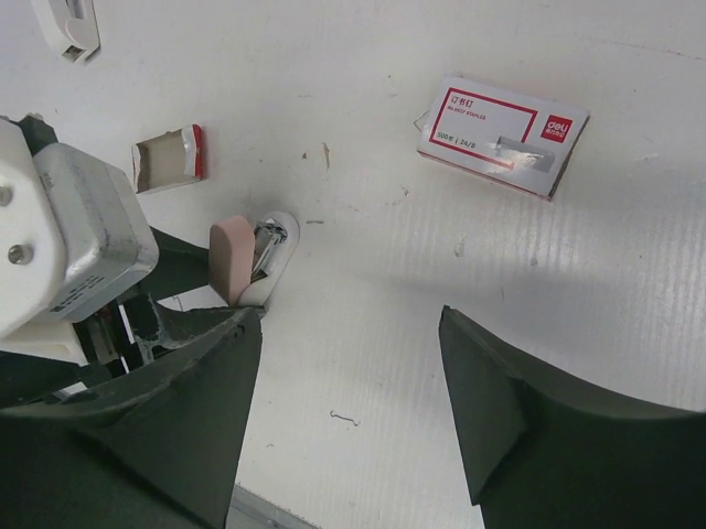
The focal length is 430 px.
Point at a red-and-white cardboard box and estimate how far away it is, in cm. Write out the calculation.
Position in the image: (509, 137)
Edges: (431, 107), (569, 155)
Span in the image = √((569 − 431)² + (155 − 107)²) = 146 px
True span ≈ 6.7 cm
Distance from the camera = focal length × true span / span in the image = 430 × 6.7 / 146 = 19.7 cm
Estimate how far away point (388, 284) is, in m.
0.239
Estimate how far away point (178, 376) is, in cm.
8.6
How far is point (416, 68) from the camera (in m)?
0.226
